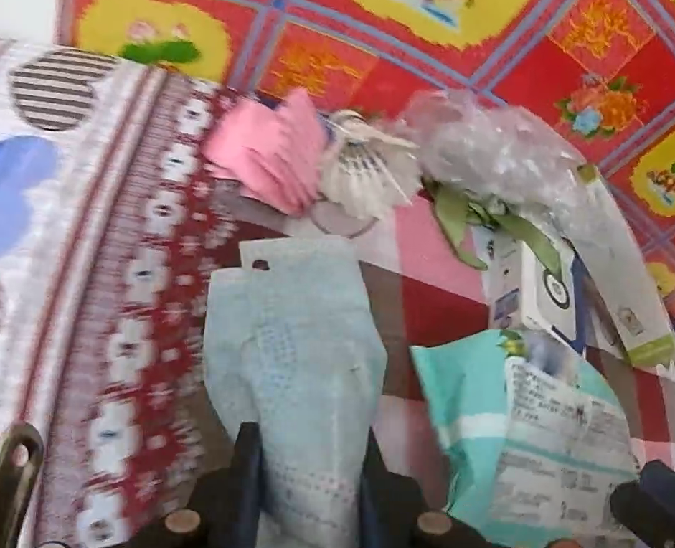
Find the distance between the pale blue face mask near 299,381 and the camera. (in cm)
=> 11.4 cm.
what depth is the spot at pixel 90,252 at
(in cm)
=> 18.6 cm.
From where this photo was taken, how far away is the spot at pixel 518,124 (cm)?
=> 24.4 cm.
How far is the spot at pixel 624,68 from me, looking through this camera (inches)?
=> 9.6 in.
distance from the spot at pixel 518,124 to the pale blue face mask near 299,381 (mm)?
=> 216 mm.
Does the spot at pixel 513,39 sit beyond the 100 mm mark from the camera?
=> Yes.
